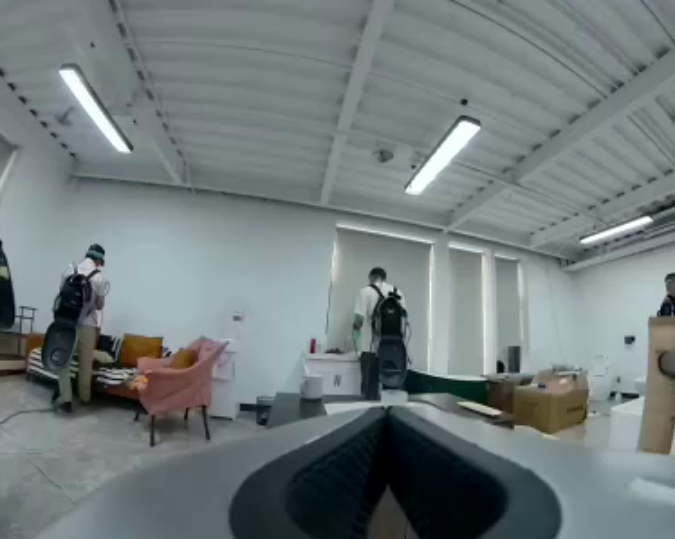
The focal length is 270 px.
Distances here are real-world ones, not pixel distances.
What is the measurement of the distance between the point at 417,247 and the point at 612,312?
364.4 cm

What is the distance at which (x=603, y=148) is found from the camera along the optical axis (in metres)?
1.849

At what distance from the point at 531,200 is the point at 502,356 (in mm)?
2543

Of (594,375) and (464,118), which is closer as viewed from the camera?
(464,118)

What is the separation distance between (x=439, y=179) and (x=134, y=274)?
12.899ft

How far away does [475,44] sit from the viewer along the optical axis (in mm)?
1379

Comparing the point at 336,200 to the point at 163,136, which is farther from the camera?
the point at 336,200

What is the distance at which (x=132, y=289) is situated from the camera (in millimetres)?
3076

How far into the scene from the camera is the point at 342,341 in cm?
346.8

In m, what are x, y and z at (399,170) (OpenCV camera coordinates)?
(0.696, -1.159, 2.997)

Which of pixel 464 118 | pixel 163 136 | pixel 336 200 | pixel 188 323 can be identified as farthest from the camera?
pixel 336 200

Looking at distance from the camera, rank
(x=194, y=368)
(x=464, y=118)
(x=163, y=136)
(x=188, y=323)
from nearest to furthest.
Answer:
(x=464, y=118) → (x=194, y=368) → (x=163, y=136) → (x=188, y=323)

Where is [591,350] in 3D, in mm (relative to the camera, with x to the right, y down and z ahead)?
(4437, 1469, 3475)

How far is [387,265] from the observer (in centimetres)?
387.8

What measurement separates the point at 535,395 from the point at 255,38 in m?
4.287

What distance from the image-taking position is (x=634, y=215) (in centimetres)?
260.6

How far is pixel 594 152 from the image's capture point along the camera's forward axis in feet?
6.378

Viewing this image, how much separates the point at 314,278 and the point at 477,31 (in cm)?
304.9

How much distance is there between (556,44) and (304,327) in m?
3.662

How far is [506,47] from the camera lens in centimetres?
133.0

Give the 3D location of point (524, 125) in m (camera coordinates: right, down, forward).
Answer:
(1.633, -1.335, 1.937)

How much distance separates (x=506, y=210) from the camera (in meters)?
3.432
